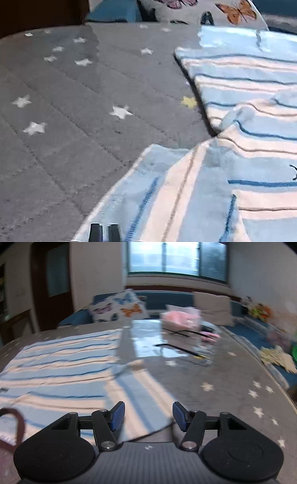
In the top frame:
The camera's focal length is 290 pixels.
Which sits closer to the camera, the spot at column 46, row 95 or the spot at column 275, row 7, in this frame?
spot at column 46, row 95
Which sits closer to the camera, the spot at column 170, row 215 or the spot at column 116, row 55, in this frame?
spot at column 170, row 215
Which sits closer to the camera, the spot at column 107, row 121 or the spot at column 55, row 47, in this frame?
spot at column 107, row 121
